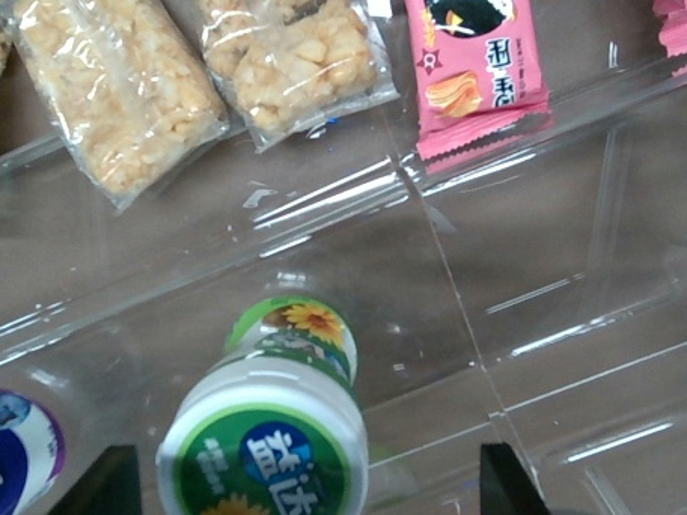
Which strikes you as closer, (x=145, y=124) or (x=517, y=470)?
(x=517, y=470)

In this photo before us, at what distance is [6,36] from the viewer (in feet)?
0.923

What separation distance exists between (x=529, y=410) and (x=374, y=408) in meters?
0.088

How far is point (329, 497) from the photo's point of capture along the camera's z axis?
0.151 m

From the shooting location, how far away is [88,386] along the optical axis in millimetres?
330

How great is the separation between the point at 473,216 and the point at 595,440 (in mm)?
151

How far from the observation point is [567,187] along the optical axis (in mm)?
300

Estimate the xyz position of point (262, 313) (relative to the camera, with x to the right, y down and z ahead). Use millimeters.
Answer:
(-29, 21, 214)

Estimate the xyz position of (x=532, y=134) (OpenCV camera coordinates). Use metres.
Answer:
(0.080, -0.052, 0.244)

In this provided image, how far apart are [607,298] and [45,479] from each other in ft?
0.922

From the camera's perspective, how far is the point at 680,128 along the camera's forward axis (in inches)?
11.51

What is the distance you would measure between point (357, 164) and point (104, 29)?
0.132 metres

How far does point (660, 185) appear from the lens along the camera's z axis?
29.9 centimetres

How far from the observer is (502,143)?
0.244 metres

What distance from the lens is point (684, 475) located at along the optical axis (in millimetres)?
335

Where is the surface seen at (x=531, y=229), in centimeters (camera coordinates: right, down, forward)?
(9.9, -1.5, 30.6)

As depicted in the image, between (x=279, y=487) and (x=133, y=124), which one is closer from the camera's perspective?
(x=279, y=487)

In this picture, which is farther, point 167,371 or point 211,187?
point 167,371

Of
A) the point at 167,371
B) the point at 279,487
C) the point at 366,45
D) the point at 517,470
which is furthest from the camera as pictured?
the point at 167,371

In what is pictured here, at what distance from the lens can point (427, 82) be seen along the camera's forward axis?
0.752 feet

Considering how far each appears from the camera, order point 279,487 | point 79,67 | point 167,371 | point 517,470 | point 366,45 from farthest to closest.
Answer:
point 167,371 > point 79,67 > point 366,45 > point 279,487 > point 517,470

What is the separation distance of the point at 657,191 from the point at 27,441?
1.025ft

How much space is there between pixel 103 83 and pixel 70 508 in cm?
20.0
